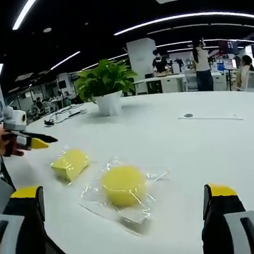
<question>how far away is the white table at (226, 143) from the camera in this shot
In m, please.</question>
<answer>0.301 m</answer>
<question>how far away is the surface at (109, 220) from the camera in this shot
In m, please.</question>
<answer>0.191 m</answer>
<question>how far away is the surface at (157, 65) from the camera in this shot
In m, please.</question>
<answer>3.752 m</answer>
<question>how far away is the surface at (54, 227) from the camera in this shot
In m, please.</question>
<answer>0.175 m</answer>
